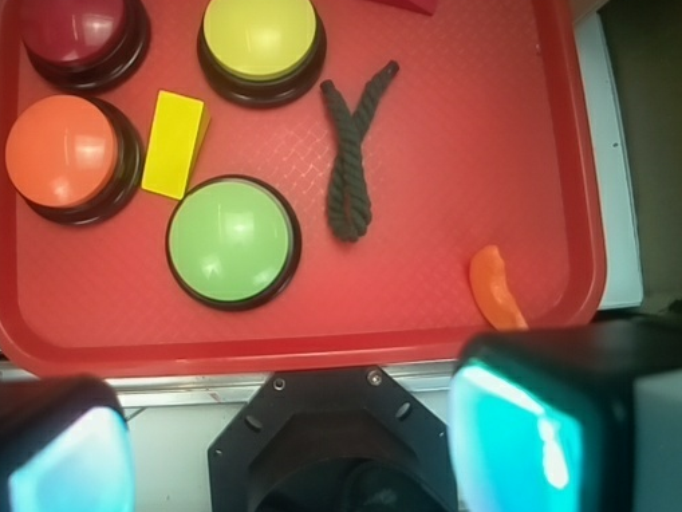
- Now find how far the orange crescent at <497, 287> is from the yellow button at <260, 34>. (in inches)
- It's about 8.8 inches.
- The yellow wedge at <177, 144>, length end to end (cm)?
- 6.5 centimetres, roughly.
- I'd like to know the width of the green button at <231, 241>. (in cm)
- Looks like 8.1 centimetres.
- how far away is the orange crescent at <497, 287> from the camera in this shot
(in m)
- Depth: 0.288 metres.
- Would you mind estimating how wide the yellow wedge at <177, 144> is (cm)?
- roughly 3.2 centimetres
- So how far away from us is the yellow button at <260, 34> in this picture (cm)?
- It's 27.5 centimetres away.
